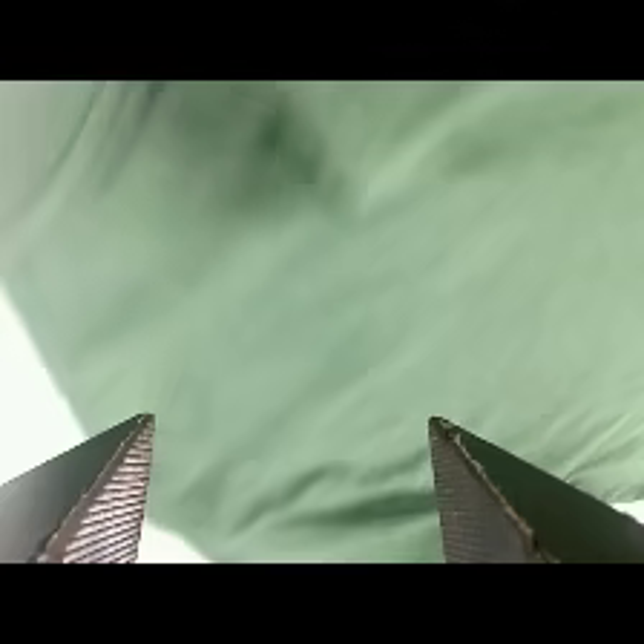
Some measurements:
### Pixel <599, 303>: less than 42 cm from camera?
Yes

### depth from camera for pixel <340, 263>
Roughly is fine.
Close to 23 cm.

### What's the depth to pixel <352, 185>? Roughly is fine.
Roughly 21 cm.

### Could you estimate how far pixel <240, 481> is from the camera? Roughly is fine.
I'd estimate 28 cm.

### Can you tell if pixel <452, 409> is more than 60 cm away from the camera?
No

